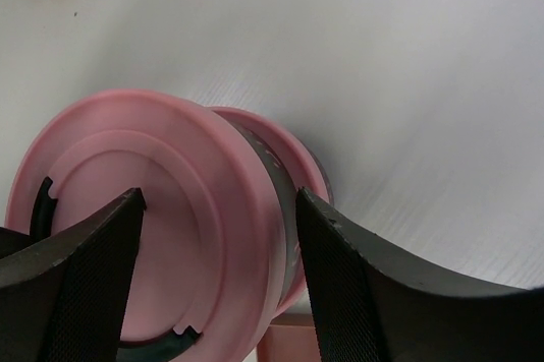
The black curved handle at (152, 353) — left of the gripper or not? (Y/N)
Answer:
Y
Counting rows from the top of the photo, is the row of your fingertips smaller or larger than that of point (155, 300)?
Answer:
smaller
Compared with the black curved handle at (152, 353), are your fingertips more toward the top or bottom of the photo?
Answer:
top
